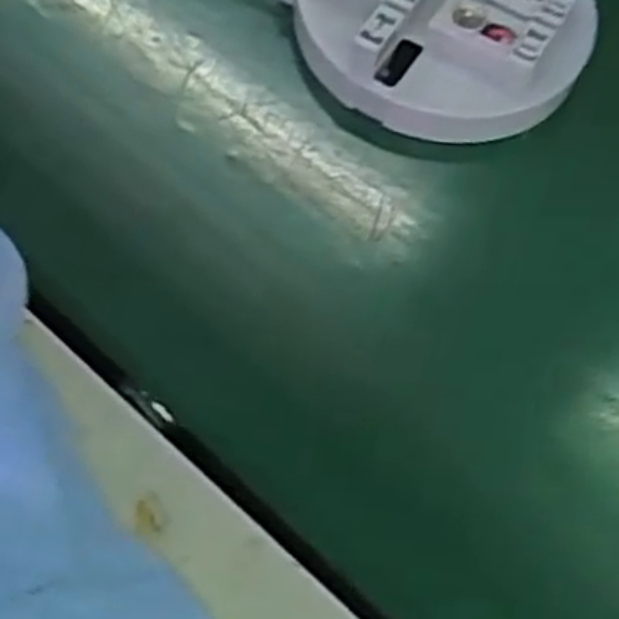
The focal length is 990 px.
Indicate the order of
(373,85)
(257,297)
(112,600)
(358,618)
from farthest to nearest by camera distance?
1. (257,297)
2. (373,85)
3. (358,618)
4. (112,600)

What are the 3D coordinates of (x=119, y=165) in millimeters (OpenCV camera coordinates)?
(-180, -137, 924)

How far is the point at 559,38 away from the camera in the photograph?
330 mm

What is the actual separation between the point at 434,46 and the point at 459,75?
1.3cm

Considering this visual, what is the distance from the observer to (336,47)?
325mm

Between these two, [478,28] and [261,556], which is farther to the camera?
[478,28]

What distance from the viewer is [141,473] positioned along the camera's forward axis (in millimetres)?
261

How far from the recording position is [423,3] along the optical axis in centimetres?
33.6

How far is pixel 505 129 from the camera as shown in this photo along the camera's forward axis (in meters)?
0.332

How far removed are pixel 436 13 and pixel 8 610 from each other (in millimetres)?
239

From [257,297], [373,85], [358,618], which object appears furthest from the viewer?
[257,297]

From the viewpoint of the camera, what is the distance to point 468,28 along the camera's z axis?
0.329 meters

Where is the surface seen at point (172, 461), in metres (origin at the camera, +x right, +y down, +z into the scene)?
(-0.037, 0.041, 0.264)

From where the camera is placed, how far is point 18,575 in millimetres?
193

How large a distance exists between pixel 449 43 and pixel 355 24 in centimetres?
3.2

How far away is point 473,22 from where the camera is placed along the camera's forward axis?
330mm

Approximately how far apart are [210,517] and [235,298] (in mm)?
669

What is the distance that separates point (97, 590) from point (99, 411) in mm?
69

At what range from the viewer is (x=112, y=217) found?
37.31 inches

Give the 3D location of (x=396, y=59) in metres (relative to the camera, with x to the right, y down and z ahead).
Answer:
(0.030, -0.086, 0.338)

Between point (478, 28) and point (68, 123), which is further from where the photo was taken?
point (68, 123)

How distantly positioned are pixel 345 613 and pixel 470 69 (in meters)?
0.180

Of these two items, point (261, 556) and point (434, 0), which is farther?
point (434, 0)
